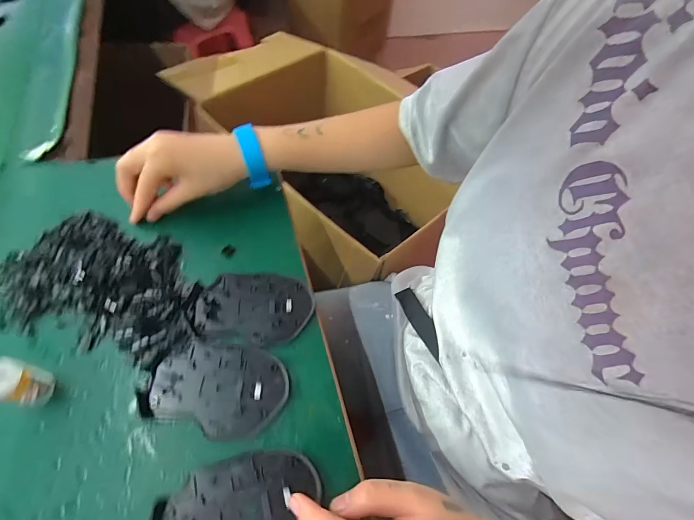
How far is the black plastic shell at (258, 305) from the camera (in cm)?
33.3
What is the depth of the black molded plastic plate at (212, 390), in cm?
29.0
